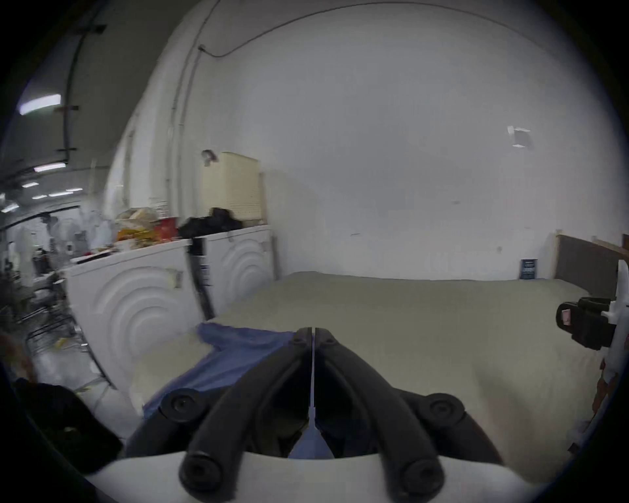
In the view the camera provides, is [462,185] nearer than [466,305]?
No

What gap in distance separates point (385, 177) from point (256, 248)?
3.012ft

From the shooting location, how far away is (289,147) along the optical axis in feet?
4.03

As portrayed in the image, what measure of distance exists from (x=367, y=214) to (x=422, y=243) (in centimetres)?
38.9

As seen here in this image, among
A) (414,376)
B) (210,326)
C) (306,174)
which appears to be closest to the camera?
(414,376)

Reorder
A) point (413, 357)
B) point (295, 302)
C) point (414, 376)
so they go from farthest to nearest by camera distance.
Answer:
point (295, 302) > point (413, 357) > point (414, 376)

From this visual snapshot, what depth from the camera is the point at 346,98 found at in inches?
38.93

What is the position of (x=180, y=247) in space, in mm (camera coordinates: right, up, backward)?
(-570, 22, -653)

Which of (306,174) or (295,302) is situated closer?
(295,302)

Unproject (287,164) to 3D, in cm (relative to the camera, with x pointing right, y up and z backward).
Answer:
(-20.0, 64.9, -126.0)

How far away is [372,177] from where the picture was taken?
3.471 ft

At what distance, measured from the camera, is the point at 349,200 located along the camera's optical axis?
45.11 inches

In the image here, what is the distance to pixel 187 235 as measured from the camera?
78.8cm

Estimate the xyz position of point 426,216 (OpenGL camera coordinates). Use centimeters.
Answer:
(66.4, 21.3, -97.5)

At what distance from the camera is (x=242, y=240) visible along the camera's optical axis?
39.93 inches

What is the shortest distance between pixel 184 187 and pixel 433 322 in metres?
2.02

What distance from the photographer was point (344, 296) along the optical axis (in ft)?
2.86

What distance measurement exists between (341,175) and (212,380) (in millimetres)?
1213

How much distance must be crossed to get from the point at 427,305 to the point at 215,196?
128.5 cm

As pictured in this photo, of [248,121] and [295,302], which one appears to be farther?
[248,121]

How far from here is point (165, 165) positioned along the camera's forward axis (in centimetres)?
116.3

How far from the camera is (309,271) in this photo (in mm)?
1309

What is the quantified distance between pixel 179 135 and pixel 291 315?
188.5 centimetres
